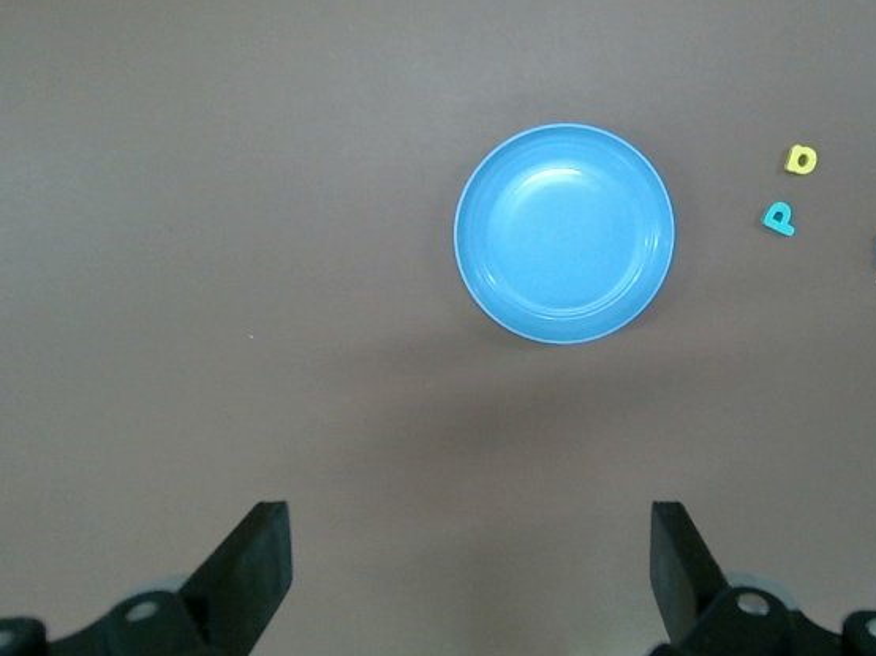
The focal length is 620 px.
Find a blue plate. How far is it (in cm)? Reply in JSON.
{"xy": [563, 229], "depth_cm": 56.3}
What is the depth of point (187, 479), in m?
0.610
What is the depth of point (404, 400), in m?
0.599
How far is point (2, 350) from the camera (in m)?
0.589
